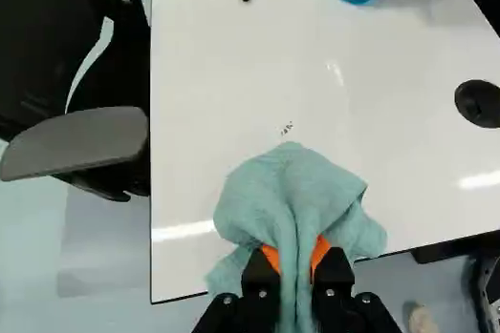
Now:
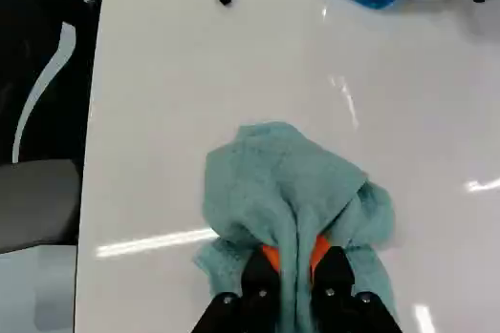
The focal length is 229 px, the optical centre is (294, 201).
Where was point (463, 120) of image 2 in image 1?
[416, 81]
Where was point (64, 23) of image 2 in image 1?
[105, 17]
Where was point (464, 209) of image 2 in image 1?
[412, 137]
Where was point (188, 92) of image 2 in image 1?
[222, 62]
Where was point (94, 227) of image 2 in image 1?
[161, 147]
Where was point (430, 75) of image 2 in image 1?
[395, 51]
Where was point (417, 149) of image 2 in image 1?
[382, 99]
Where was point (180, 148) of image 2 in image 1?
[217, 98]
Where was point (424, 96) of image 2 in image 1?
[390, 65]
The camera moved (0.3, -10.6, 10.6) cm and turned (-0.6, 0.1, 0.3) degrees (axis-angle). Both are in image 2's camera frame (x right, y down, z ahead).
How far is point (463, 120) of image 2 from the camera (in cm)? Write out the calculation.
Match in image 1: (416, 81)
Lens distortion: small
With the camera's turn undone = (416, 81) rotated by (0.6, -0.1, -0.3) degrees = (416, 77)
Disparity in x = 416 − 463 = -47 px
Pixels from centre = 416 − 294 = 122 px
Depth = (focal length × move right − pixels from centre × move ahead) / disparity = (229 × 0.3 − 122 × 10.6) / (-47) = (68.7 − 1293.2) / (-47) = -1224.5 / (-47) = 26.1 cm
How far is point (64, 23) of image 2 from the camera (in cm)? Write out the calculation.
Match in image 1: (105, 17)
Lens distortion: too large to triangulate
Depth ≈ 50.9 cm
